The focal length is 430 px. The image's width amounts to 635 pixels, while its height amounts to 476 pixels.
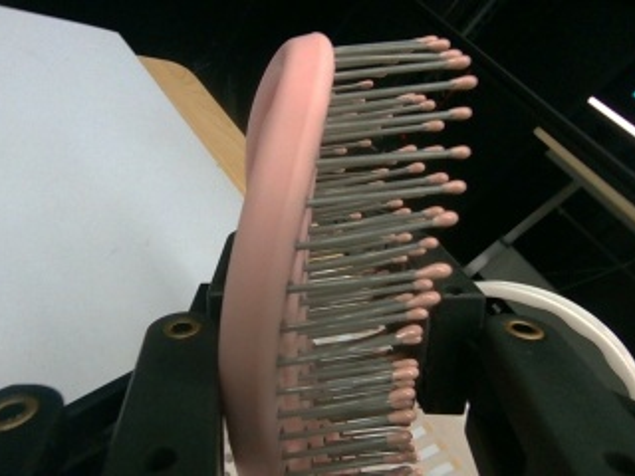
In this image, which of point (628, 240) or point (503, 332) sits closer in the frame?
point (503, 332)

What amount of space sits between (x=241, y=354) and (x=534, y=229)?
5.255 feet

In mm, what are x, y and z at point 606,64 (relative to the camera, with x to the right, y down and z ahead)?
(804, -486, 1267)

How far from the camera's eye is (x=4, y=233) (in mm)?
210

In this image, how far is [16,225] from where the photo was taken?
0.713ft

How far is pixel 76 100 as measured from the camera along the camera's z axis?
1.032ft

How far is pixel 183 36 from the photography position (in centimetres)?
121.2

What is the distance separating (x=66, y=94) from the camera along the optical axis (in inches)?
12.28

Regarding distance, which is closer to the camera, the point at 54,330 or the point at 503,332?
the point at 503,332

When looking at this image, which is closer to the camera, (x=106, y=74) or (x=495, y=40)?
(x=106, y=74)

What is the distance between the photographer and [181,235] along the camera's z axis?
11.27 inches

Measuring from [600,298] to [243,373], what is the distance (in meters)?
1.70

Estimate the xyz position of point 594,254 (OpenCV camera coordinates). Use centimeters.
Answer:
(88.1, 5.4, 144.7)

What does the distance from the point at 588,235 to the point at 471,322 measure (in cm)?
156.0

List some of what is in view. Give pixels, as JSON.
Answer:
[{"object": "pink hairbrush", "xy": [290, 258]}]

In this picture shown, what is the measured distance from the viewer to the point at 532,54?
1.42 metres

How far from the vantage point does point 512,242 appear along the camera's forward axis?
4.977 ft

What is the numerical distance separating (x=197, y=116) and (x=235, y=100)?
104.7 cm
